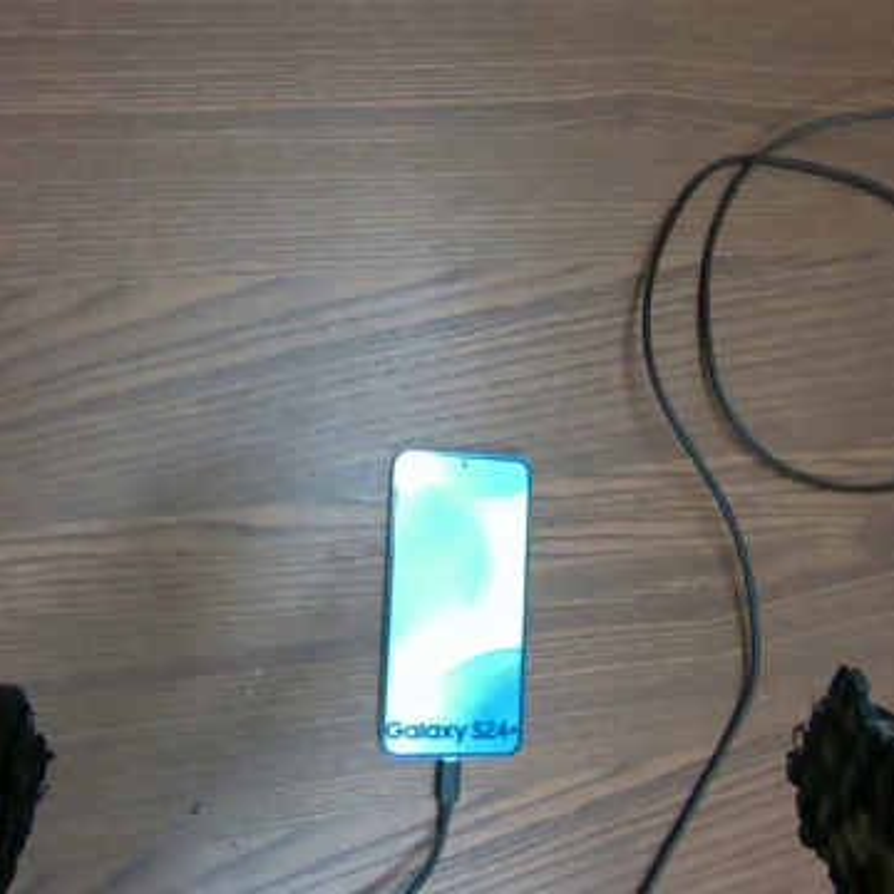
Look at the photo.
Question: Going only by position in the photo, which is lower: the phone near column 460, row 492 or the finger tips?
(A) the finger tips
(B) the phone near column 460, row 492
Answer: A

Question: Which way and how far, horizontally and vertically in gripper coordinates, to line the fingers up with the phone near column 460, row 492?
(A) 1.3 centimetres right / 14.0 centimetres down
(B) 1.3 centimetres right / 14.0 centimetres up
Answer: A

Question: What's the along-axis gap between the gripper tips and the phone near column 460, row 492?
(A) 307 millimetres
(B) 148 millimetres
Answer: A

